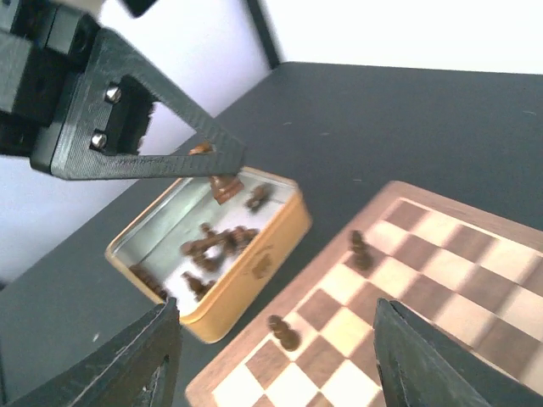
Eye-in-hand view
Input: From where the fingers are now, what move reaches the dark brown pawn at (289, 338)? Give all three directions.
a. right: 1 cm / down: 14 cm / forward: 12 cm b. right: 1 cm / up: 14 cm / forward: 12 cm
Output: a
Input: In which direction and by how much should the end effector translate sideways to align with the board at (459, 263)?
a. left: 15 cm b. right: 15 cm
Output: b
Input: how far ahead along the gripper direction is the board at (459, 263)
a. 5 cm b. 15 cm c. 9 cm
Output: b
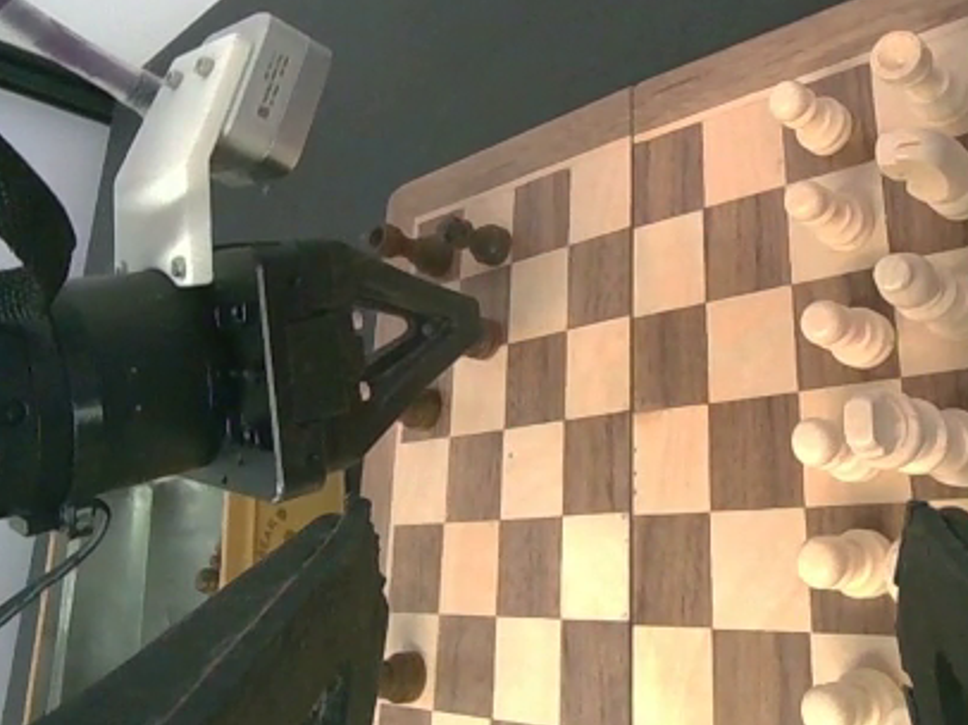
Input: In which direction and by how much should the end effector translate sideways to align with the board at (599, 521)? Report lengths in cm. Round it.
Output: Left: 1 cm.
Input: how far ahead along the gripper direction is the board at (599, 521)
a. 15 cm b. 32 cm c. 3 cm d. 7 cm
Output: a
